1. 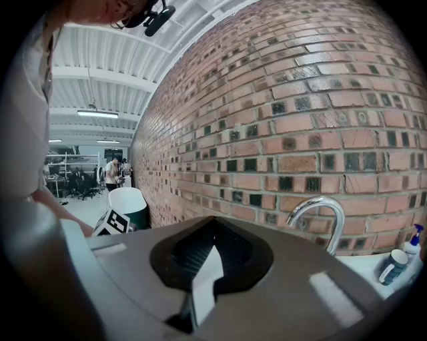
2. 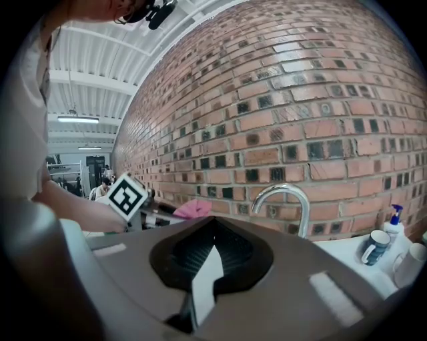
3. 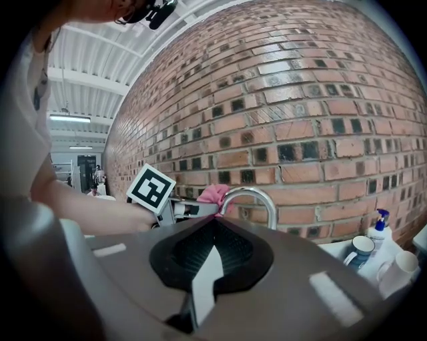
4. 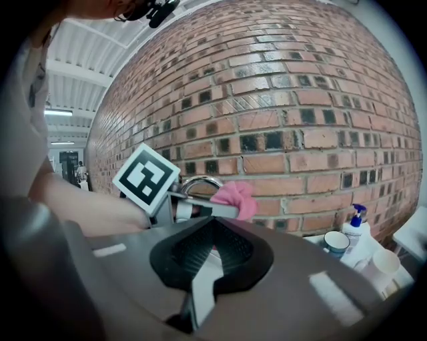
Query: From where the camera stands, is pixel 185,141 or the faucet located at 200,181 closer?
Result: The faucet located at 200,181.
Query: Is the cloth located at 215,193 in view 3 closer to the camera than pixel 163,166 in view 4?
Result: No.
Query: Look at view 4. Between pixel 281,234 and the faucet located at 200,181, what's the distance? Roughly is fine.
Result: 0.19 meters.
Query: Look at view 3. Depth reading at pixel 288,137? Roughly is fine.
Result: 0.24 meters.
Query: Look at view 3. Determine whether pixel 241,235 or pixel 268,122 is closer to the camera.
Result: Pixel 241,235.
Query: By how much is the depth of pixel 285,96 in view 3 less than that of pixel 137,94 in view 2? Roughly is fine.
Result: 0.92 meters.
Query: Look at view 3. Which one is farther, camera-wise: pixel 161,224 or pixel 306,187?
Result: Pixel 306,187.
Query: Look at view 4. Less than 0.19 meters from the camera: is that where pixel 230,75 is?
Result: No.
